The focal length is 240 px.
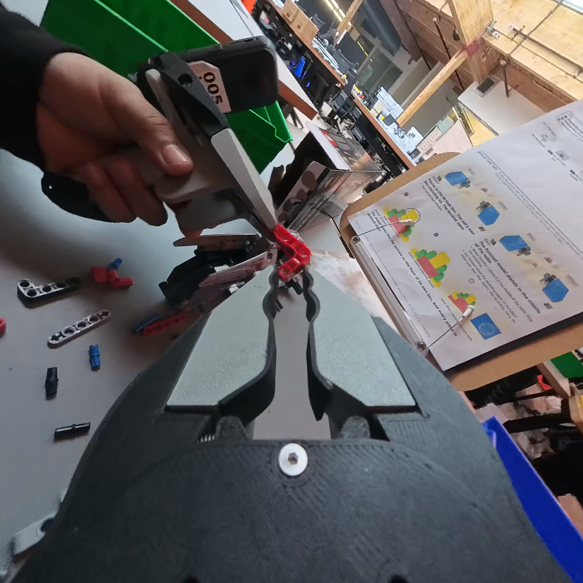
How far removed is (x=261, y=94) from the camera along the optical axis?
223mm

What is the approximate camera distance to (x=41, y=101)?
14.8 centimetres

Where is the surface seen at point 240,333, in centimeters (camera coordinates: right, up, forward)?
(-1.8, -1.5, 8.6)

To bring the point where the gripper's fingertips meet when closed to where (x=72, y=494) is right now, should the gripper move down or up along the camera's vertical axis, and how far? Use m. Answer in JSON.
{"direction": "down", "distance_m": 0.054}

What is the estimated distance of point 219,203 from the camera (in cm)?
18.0

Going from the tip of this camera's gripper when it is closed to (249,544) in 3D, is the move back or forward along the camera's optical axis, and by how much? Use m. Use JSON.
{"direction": "back", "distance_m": 0.113}

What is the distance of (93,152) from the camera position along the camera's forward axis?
0.17m

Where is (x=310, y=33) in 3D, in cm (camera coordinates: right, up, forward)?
(19.3, 262.4, 248.6)

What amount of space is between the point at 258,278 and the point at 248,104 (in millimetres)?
199

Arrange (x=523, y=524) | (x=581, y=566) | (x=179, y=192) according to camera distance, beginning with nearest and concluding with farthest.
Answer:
(x=523, y=524) → (x=179, y=192) → (x=581, y=566)

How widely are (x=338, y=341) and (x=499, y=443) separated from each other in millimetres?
355

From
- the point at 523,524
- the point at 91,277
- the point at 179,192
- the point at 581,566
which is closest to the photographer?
the point at 523,524

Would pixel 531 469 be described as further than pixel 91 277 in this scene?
Yes

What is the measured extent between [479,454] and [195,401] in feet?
0.23

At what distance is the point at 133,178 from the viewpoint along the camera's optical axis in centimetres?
16.6

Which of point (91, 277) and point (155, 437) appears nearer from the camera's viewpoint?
point (155, 437)

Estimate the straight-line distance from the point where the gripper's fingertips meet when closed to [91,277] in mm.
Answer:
170

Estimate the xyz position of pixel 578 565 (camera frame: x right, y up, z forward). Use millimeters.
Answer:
(310, -297, 265)

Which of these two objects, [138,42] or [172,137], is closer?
[172,137]

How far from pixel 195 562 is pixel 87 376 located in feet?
0.59

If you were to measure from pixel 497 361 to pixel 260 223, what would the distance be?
36.7 centimetres

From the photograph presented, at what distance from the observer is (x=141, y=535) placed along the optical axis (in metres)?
0.04

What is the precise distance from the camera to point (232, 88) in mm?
212

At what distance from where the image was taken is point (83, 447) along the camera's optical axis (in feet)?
0.48

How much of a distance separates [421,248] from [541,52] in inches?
295.44

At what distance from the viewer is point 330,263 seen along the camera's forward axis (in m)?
0.43

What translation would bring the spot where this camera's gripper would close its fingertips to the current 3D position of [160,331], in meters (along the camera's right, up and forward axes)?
(-0.113, -0.048, 0.059)
